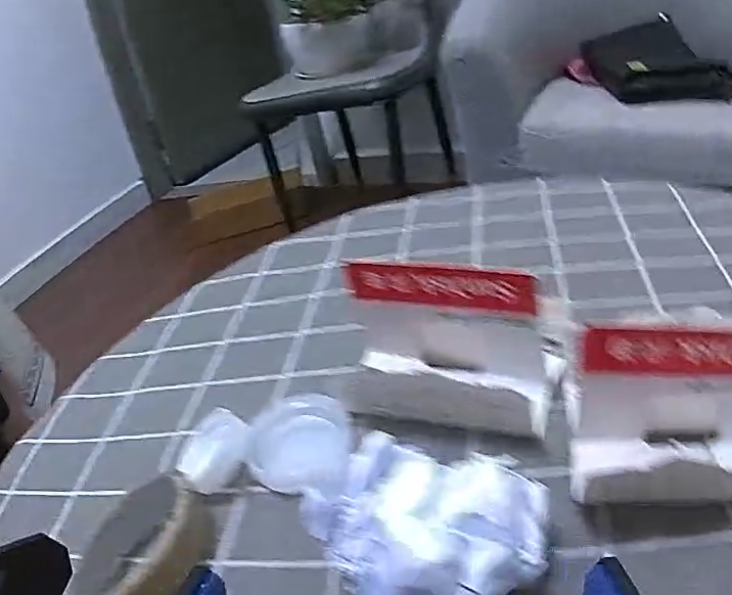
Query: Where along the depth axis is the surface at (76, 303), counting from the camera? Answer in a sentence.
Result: The camera sees the surface at (76, 303) at a depth of 5.8 feet.
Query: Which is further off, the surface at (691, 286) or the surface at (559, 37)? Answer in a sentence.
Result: For the surface at (691, 286) versus the surface at (559, 37), the deeper object is the surface at (559, 37).
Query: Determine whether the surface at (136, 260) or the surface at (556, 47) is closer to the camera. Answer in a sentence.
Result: Of the surface at (136, 260) and the surface at (556, 47), nearest the camera position is the surface at (556, 47).
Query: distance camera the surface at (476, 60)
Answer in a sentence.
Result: From the look of it, the surface at (476, 60) is 3.2 feet from the camera.
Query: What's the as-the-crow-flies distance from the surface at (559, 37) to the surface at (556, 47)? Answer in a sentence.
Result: The surface at (559, 37) and the surface at (556, 47) are 0.1 feet apart.
